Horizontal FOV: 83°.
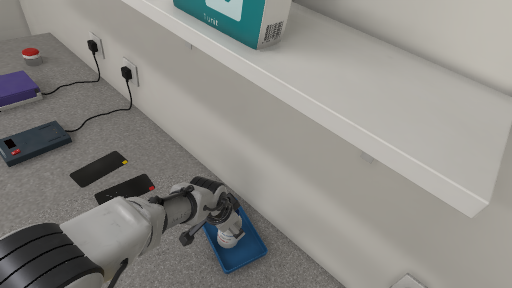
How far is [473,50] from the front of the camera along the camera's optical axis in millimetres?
377

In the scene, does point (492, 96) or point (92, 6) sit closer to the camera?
point (492, 96)

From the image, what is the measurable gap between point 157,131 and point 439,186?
991mm

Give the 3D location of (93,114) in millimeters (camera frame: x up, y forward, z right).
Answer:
(111, 1088, -612)

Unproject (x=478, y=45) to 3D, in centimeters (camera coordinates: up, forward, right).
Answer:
(12.7, 37.1, 28.6)

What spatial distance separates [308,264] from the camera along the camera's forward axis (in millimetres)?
796

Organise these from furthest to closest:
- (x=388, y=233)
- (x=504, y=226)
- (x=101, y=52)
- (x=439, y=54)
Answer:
(x=101, y=52) → (x=388, y=233) → (x=504, y=226) → (x=439, y=54)

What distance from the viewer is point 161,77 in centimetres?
93.3

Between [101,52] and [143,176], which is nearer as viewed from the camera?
[143,176]

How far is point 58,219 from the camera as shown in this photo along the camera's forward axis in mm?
771

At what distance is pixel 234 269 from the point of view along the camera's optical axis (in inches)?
28.92

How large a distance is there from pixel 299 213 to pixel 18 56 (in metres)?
1.40

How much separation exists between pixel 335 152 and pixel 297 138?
9.4cm

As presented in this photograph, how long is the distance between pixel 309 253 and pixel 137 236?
58.8 centimetres

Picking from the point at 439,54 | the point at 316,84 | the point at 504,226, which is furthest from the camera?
the point at 504,226

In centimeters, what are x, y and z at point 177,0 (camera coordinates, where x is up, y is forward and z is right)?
(19.4, 39.1, -10.6)

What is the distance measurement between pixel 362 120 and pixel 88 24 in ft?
4.02

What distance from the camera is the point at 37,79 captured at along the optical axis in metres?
1.18

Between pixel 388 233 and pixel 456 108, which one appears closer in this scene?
pixel 456 108

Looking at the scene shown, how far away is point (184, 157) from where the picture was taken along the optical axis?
1.01 m

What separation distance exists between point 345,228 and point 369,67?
433mm

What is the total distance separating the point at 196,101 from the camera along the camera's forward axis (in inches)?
33.80

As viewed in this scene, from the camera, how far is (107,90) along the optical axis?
1207 mm
